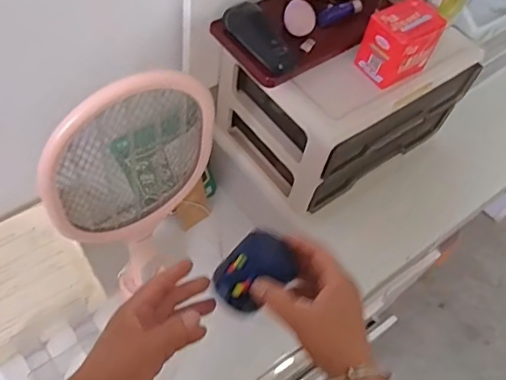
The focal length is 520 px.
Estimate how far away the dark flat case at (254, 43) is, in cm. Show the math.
Endpoints: (233, 6), (283, 74)
Real size ≈ 11.2 cm
Apparent size = √((283 - 233)² + (74 - 6)²) = 84 px
Depth = focal length × real size / apparent size = 520 × 11.2 / 84 = 69.3 cm
